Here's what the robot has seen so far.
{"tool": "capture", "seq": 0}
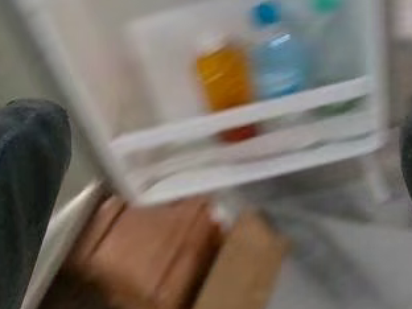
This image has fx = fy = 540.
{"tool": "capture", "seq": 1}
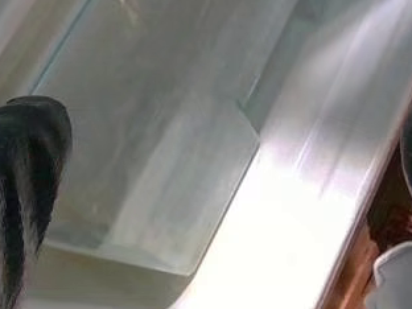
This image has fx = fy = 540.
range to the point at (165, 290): 35.0cm.
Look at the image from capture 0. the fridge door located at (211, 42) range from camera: 62.2cm.
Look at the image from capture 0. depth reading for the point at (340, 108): 67.1cm.
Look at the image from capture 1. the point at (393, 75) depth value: 36.7cm.
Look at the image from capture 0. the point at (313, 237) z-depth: 97.5cm.
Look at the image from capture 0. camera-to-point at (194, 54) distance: 65.2cm.
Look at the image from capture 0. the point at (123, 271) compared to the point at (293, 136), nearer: The point at (293, 136).
